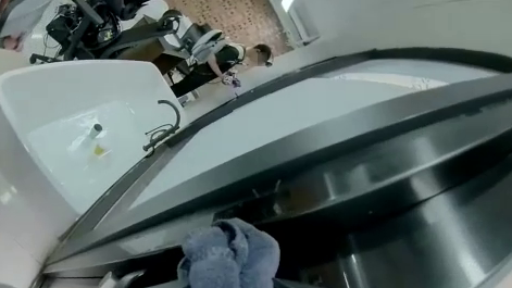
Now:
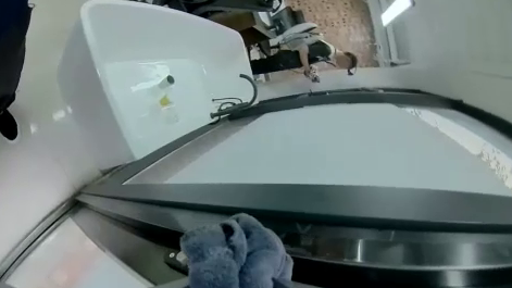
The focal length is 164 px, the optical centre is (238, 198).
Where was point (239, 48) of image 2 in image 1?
[156, 76]
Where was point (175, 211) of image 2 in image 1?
[107, 245]
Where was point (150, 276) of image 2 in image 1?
out of view
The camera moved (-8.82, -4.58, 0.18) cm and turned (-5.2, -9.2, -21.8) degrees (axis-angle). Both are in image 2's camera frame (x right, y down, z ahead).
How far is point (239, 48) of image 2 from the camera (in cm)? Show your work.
In image 1: (156, 76)
Lens distortion: too large to triangulate
Estimated depth ≈ 126.4 cm
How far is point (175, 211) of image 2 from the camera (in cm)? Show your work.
In image 1: (107, 245)
Lens distortion: too large to triangulate
Estimated depth ≈ 26.9 cm
